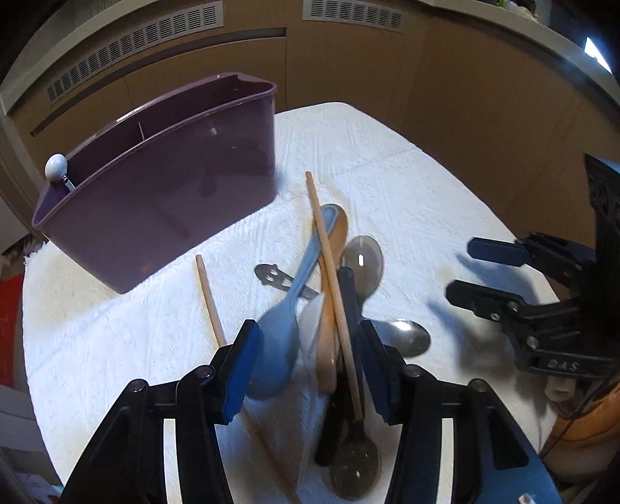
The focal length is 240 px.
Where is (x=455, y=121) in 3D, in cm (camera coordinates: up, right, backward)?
(41.8, 42.8, -50.7)

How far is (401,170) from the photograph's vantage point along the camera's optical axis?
248 millimetres

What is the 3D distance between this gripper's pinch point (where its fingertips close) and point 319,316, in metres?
0.02

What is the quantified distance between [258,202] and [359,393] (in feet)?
0.55

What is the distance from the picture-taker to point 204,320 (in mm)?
156

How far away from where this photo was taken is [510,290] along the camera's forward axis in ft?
0.59

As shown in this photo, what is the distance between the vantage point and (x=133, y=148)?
0.09 m

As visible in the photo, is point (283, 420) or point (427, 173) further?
point (427, 173)

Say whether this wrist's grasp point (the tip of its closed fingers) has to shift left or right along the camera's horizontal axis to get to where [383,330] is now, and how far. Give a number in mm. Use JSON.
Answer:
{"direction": "right", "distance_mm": 53}

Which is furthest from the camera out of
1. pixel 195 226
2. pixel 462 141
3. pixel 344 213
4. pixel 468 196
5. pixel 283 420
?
pixel 462 141

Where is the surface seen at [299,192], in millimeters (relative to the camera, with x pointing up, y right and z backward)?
(68, -8, -220)

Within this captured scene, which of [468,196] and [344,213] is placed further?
[468,196]

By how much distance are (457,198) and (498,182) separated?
1.431 feet

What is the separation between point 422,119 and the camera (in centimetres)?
61.9

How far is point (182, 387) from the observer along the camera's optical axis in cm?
6.3

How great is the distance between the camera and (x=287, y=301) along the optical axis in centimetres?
15.0

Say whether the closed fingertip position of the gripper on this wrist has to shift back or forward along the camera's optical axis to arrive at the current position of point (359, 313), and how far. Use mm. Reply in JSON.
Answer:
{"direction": "forward", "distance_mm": 30}

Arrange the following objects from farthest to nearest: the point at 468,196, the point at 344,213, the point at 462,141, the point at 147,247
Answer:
the point at 462,141, the point at 468,196, the point at 344,213, the point at 147,247

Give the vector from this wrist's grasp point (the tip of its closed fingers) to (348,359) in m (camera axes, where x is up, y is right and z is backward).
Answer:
(-0.024, 0.025, -0.008)

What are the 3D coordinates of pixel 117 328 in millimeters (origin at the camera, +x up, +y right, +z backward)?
(-53, -156, -144)

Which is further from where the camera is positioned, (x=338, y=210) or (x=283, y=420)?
(x=338, y=210)

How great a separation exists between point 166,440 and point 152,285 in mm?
123

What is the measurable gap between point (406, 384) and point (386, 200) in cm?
19.1

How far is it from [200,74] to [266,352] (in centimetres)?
67.1

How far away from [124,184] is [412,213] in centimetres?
23.8

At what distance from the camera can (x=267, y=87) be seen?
0.13 metres

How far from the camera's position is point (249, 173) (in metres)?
0.17
